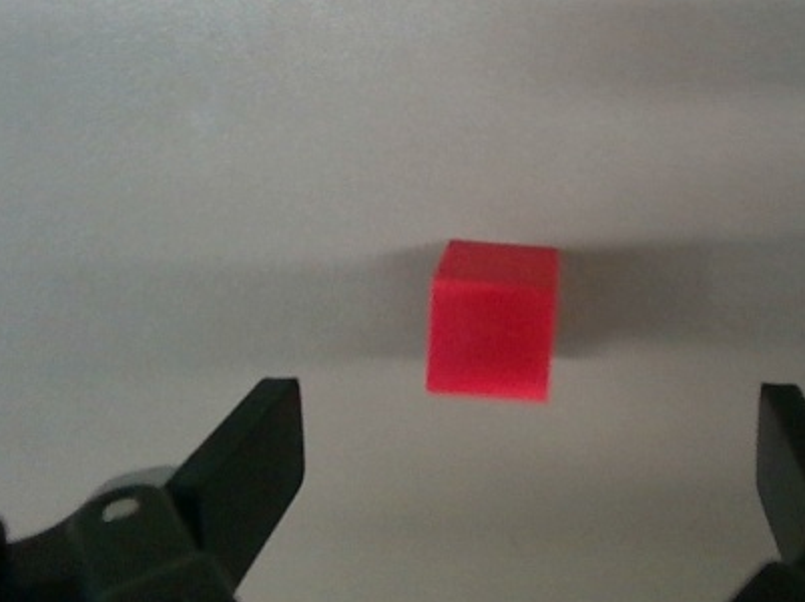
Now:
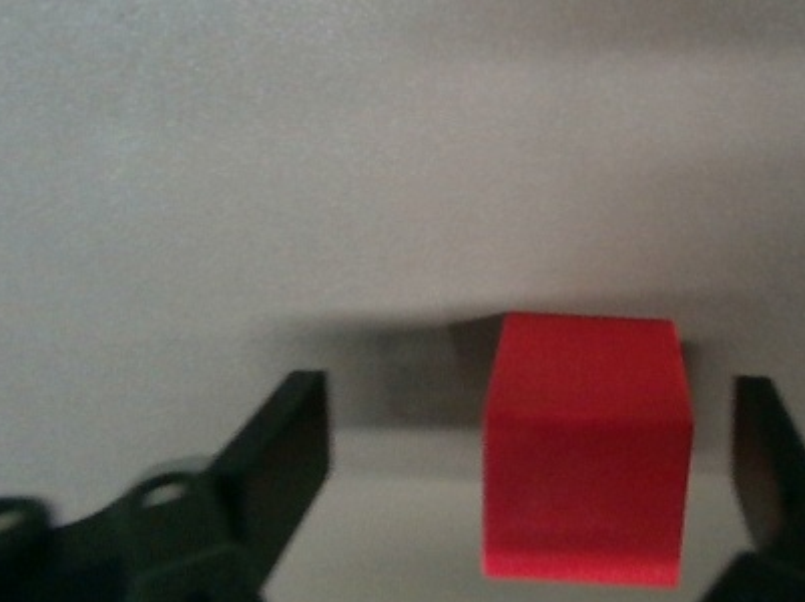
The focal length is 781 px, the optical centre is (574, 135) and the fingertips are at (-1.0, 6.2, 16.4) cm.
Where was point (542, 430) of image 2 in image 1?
[467, 298]
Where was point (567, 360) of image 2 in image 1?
[485, 261]
